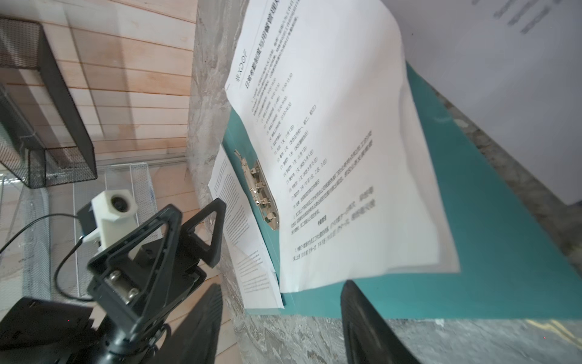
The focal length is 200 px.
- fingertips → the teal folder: 118 mm
